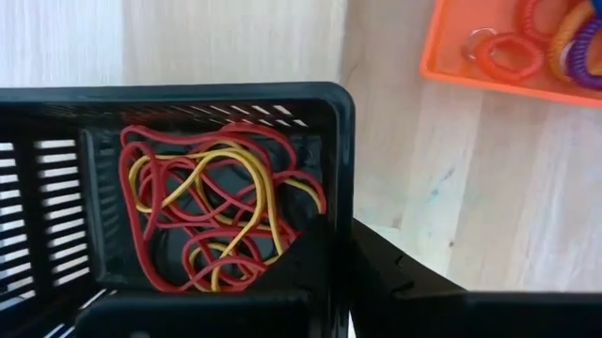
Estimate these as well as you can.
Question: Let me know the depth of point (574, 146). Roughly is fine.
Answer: 24 centimeters.

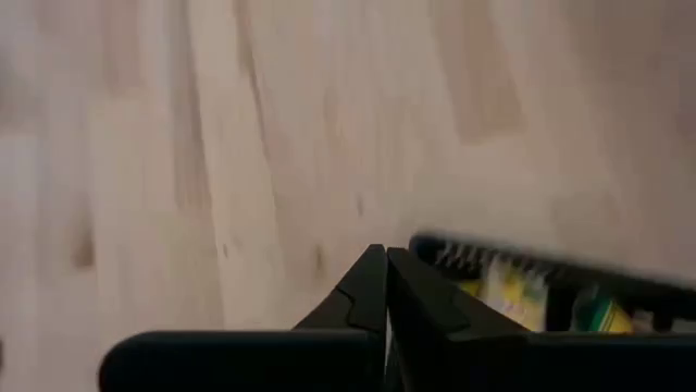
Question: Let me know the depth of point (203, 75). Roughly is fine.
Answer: 29 centimeters.

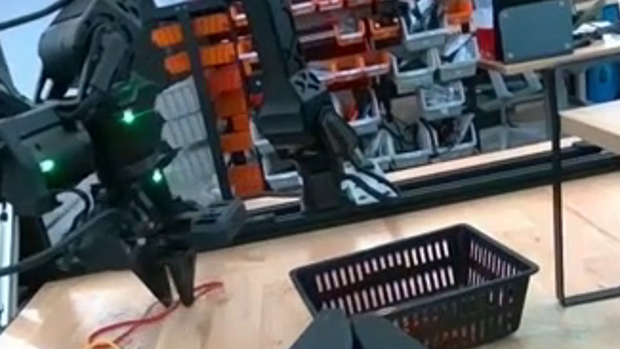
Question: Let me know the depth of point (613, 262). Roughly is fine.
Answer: 53 centimeters.

